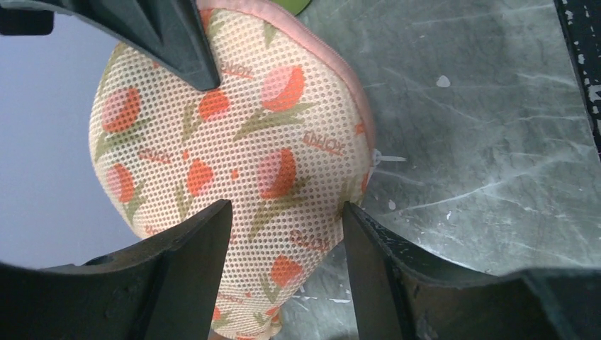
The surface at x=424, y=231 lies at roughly 24.4 cm from the camera.
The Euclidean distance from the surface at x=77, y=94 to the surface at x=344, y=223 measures 69.0 cm.
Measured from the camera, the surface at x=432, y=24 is 24.2 cm away.
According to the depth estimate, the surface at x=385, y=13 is 27.0 cm from the camera.
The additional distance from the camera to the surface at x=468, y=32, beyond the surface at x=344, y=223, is 8.0 cm.
